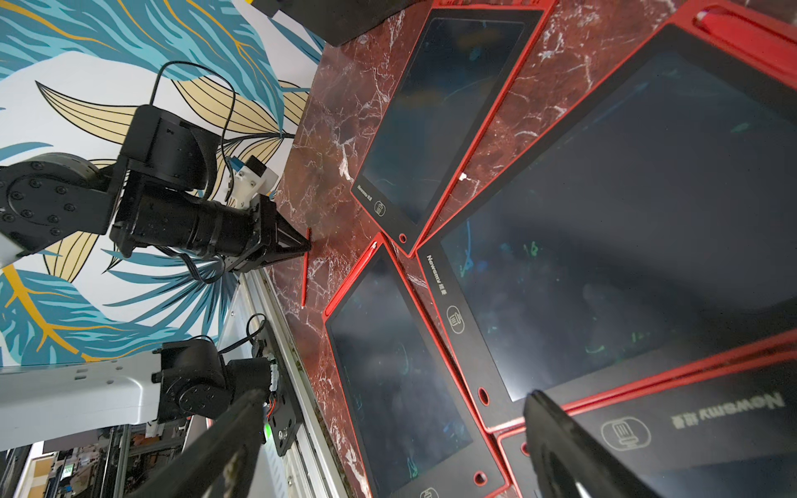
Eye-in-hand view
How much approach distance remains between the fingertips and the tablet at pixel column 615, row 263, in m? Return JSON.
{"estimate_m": 0.071}
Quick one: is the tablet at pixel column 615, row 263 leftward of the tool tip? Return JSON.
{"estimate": false}
